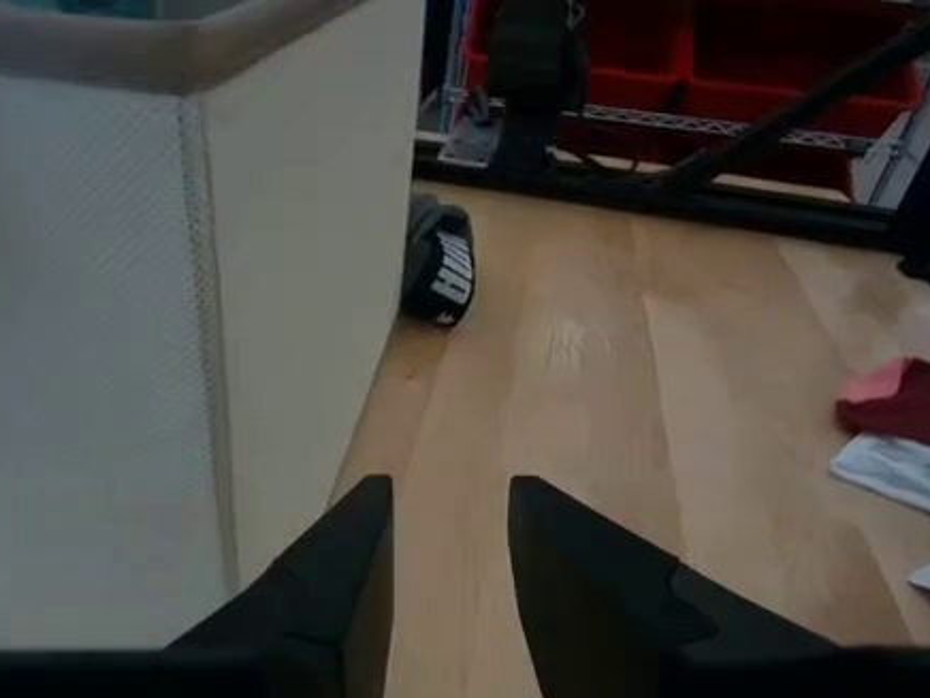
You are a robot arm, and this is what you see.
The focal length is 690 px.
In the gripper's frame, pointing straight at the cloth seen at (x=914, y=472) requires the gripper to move down.
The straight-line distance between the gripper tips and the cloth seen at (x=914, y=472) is 342 millimeters.
